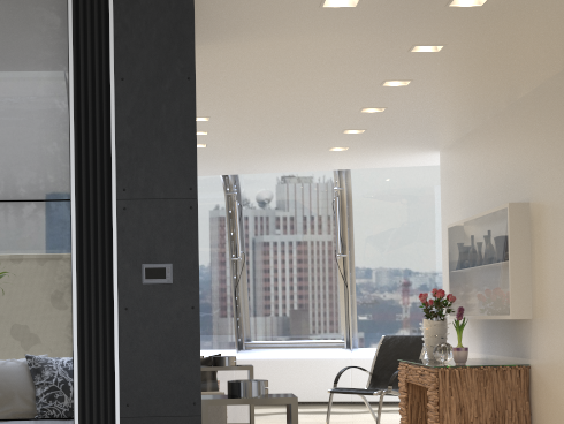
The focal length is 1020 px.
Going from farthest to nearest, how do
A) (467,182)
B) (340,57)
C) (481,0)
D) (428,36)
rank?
(467,182) > (340,57) > (428,36) > (481,0)

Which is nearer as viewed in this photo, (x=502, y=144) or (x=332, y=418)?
(x=502, y=144)

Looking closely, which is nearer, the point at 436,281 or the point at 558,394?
the point at 558,394

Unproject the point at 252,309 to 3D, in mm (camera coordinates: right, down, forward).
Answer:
(-401, 1328, 13884)

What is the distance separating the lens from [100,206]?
3.64m

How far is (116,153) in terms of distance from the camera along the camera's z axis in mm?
3652

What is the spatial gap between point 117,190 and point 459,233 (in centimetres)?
643

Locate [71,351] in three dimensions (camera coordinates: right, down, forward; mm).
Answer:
(-745, 495, 3563)

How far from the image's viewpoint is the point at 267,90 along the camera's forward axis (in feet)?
26.0

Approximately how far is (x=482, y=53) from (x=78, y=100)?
157 inches

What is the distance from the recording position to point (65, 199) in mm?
3621

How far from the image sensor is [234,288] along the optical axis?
1359cm

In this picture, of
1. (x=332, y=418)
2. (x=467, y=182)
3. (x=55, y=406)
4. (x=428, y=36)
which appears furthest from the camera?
(x=332, y=418)

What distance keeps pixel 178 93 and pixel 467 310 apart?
618cm

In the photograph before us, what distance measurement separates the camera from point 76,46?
12.1 feet

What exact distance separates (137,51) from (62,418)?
134 cm

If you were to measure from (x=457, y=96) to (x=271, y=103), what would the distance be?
1489mm

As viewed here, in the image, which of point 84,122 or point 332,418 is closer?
point 84,122

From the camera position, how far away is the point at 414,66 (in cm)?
732

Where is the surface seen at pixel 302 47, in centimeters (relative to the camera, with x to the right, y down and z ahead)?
(13, -105, 673)

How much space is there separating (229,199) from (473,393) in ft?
20.0

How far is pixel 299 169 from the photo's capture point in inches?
479

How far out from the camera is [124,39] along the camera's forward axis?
12.1 feet
